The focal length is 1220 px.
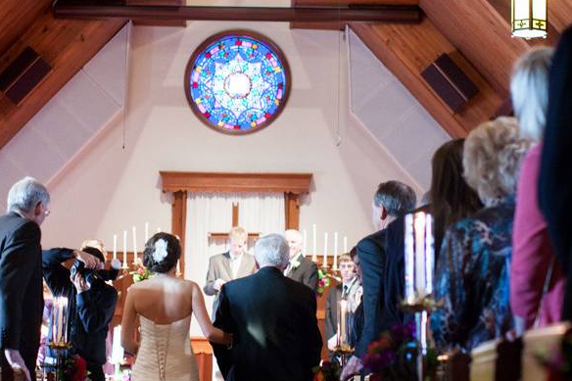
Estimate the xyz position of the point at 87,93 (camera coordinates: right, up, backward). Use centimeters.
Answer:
(-247, 120, -1504)

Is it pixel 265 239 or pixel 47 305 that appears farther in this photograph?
pixel 47 305

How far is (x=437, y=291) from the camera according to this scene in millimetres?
3447

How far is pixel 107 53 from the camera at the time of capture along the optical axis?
49.7 ft

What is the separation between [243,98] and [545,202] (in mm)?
13261

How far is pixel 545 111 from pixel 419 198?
13.1m

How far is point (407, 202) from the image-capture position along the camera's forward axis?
17.6 feet

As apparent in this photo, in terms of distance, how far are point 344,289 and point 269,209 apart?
6.66 m

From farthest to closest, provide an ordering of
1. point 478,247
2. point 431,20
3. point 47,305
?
point 431,20 → point 47,305 → point 478,247

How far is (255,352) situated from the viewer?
660cm

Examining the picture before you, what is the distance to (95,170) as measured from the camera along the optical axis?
15298mm

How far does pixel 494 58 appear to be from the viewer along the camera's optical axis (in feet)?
42.1

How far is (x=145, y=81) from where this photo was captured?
1546 cm

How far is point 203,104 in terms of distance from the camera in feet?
51.1

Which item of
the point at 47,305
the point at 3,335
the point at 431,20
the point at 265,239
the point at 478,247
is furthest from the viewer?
the point at 431,20

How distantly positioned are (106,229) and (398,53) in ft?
13.9

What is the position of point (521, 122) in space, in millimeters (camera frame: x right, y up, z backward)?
(564, 162, -2930)

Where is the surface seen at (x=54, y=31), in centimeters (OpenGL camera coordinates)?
(-273, 187, -1423)

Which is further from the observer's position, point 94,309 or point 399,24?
point 399,24

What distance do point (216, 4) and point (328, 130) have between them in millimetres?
2132

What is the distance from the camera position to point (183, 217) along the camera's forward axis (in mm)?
15172

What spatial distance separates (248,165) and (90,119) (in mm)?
2061

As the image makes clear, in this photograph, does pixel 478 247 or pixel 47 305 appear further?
pixel 47 305
